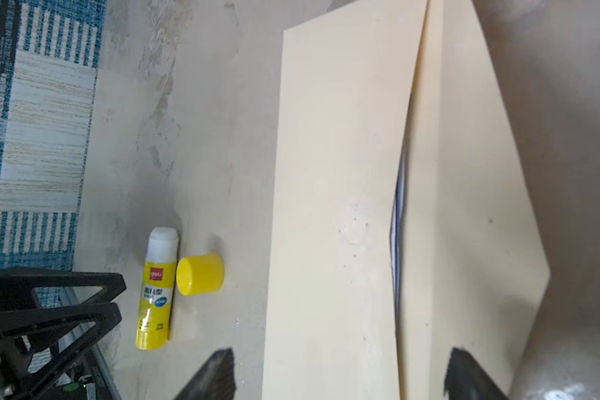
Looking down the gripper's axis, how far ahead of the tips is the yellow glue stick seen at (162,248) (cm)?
18.4 cm.
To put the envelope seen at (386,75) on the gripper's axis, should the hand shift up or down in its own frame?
Up.
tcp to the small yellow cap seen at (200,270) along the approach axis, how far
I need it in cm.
13.3 cm.
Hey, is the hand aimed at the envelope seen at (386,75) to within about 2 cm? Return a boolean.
False
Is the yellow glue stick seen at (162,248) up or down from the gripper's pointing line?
Down.
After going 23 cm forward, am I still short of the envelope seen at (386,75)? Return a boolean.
False
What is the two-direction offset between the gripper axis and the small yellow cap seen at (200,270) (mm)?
Left: 96 mm, down: 83 mm.
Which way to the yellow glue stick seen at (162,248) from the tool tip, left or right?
Left.
